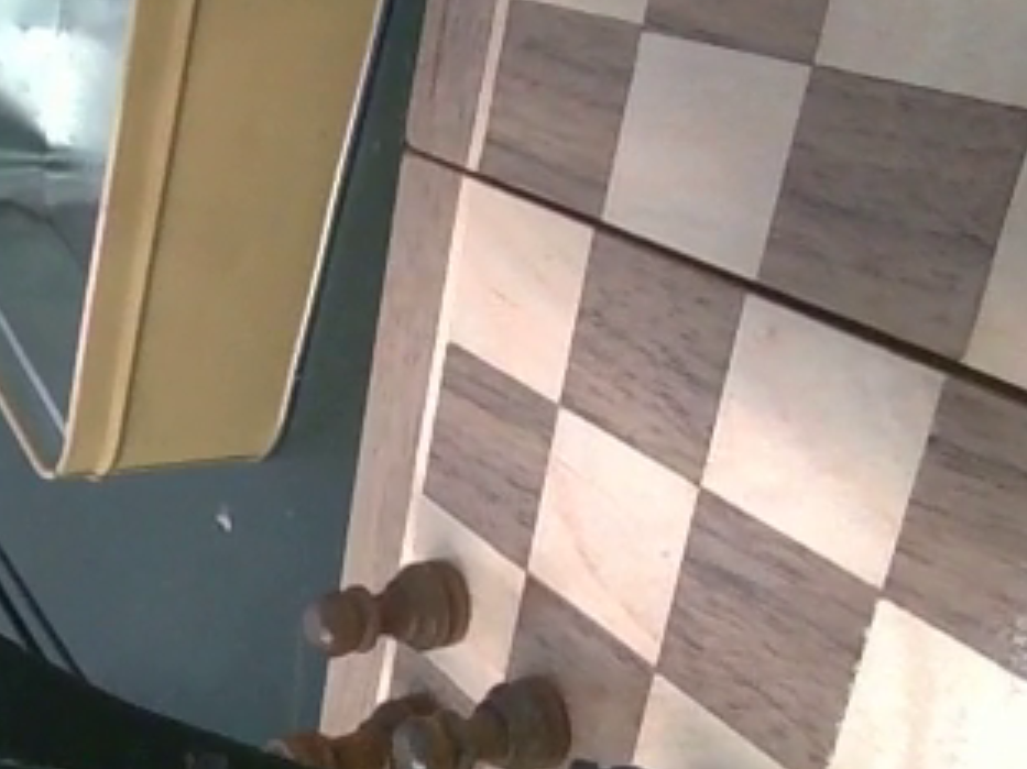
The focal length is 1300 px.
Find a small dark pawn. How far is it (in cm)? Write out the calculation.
Position in the image: (421, 605)
Edges: (306, 614), (468, 602)
Apparent size = sqrt((468 - 306)^2 + (614 - 602)^2) = 162 px
Actual size: about 2.9 cm
Depth = focal length * actual size / apparent size = 1300 * 2.9 / 162 = 23.3 cm
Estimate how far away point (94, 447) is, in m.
0.30
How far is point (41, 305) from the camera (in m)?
0.40
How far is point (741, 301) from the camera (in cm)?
17.2
